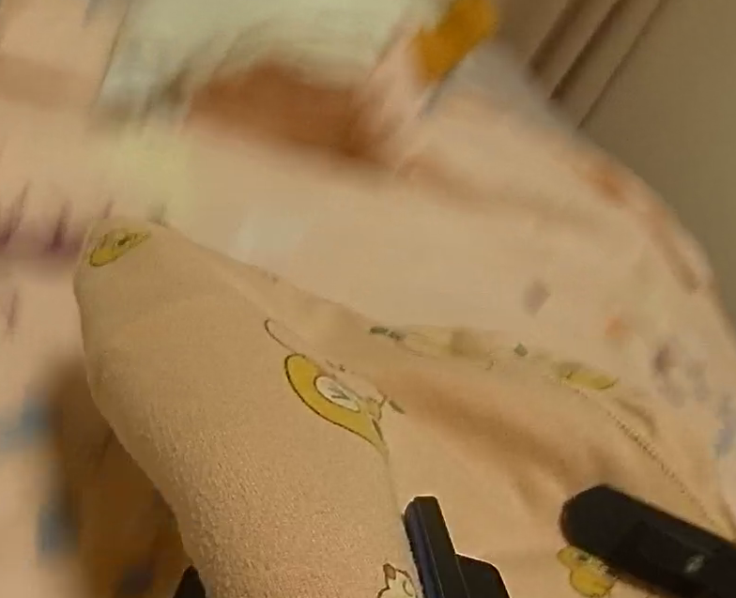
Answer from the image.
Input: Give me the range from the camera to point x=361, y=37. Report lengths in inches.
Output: 17.6 in
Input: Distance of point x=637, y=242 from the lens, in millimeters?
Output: 759 mm
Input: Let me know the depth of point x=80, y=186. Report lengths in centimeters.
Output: 31.8 cm
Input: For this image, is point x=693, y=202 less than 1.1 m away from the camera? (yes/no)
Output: no
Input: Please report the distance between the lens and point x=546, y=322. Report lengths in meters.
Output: 0.480 m
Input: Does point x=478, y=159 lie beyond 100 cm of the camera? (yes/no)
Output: no
